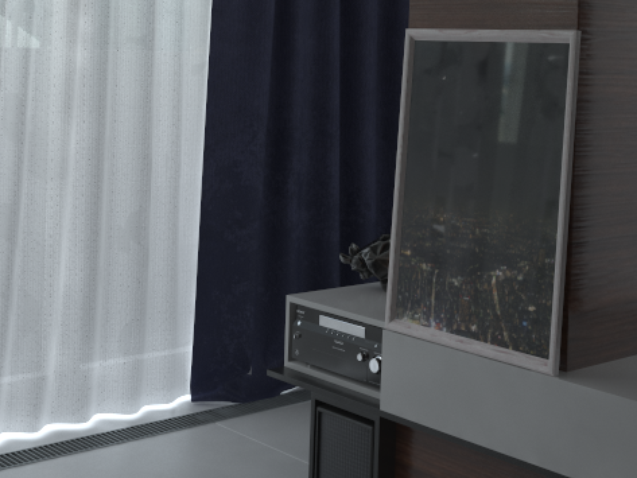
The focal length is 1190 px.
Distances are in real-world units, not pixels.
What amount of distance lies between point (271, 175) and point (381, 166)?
1.68ft

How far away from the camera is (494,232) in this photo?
2.57 m

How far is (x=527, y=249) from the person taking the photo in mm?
2505

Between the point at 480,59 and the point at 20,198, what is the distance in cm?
154

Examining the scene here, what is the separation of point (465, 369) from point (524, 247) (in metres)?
0.31

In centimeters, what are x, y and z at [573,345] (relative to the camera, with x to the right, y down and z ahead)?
(53, 22, 250)

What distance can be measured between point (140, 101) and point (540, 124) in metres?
1.58

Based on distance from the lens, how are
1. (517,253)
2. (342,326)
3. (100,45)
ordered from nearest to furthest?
(517,253), (342,326), (100,45)

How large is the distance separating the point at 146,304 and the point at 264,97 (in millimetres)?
766

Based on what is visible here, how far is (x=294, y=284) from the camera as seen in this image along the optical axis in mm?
4172

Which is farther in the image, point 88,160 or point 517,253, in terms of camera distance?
point 88,160

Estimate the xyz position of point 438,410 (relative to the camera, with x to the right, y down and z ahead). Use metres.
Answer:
(0.27, 0.37, 2.71)

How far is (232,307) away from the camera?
4011 millimetres

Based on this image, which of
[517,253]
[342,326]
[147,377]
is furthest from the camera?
[147,377]

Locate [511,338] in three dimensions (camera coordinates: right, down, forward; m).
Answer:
(0.41, 0.21, 2.55)

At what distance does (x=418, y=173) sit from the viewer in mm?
2744

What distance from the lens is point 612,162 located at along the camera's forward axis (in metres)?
2.51

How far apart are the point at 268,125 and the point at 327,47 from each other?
34 cm

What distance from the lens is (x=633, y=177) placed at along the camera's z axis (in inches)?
101

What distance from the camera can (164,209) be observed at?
3829 mm

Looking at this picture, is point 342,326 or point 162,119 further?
point 162,119

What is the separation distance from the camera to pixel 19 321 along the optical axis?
3586mm

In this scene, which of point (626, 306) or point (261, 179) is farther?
point (261, 179)
